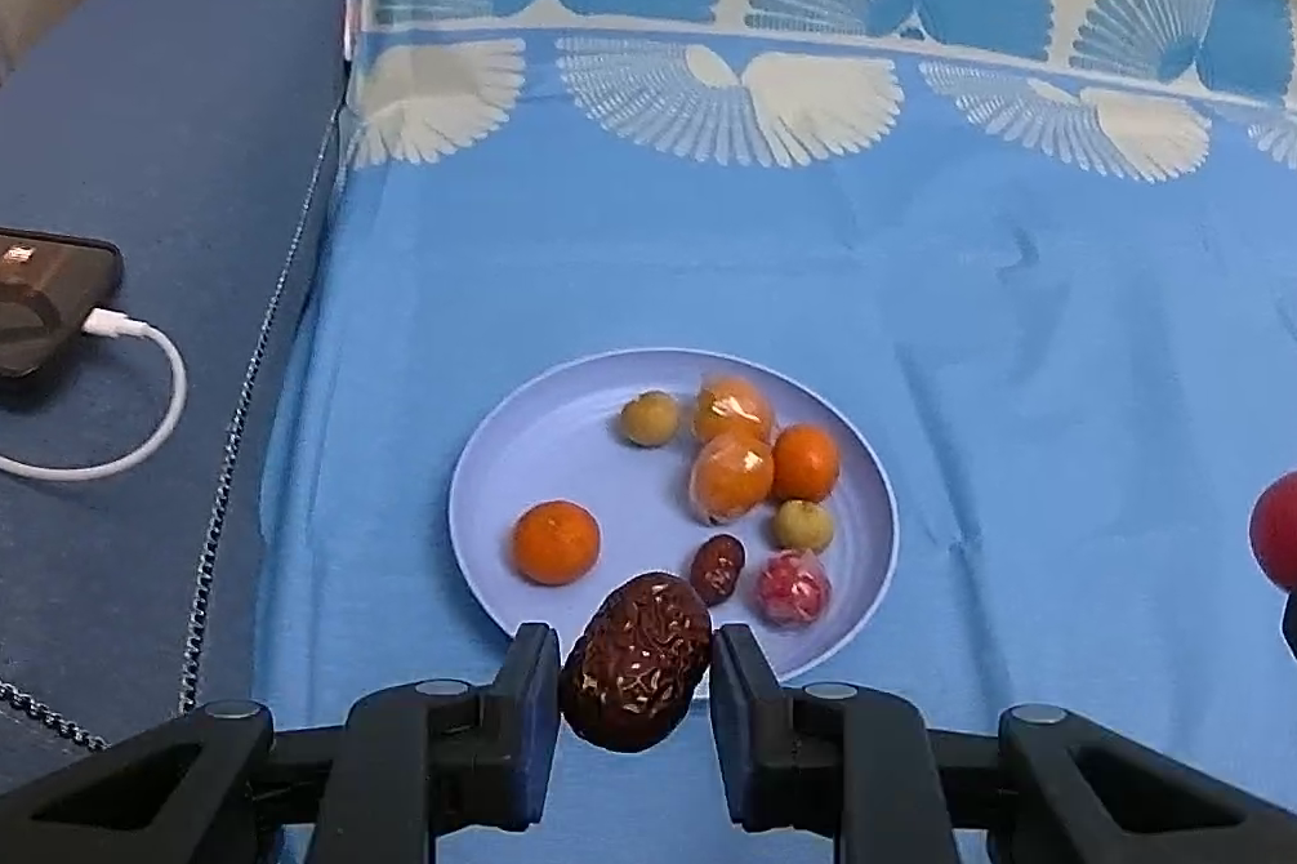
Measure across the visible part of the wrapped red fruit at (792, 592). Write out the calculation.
Physical size: about 3.3 cm
Endpoints: (792, 549), (792, 629)
Size in pixels = 629 - 549 = 80 px
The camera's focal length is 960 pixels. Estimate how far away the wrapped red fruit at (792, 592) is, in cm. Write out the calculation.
Depth = focal length * physical size / size in pixels = 960 * 3.3 / 80 = 39.6 cm
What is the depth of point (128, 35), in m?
0.468
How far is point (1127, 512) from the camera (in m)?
0.447
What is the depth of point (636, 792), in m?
0.349
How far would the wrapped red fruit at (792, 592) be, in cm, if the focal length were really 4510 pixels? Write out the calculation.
Depth = focal length * physical size / size in pixels = 4510 * 3.3 / 80 = 186.0 cm
